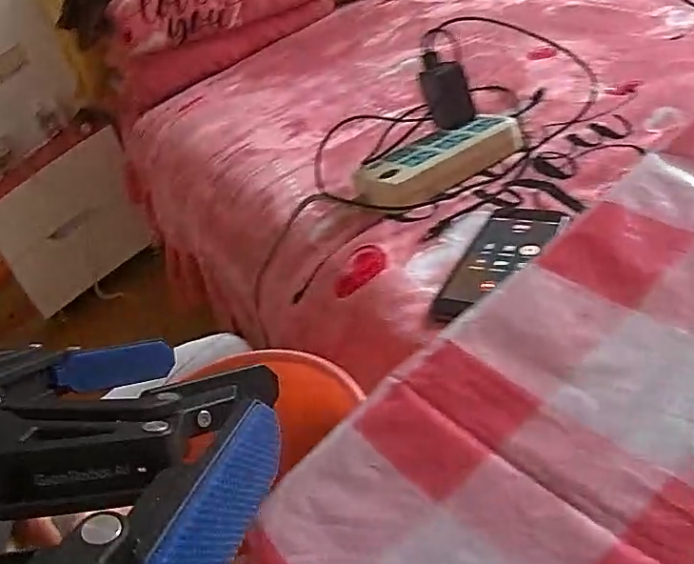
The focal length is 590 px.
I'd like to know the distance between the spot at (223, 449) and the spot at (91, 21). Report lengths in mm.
1666 mm
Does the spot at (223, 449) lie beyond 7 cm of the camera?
yes
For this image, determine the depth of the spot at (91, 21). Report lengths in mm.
1419 mm
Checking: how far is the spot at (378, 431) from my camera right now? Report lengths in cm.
22.9 cm
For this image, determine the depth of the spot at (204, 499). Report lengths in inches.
3.7 in
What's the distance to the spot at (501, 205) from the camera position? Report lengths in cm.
49.4 cm
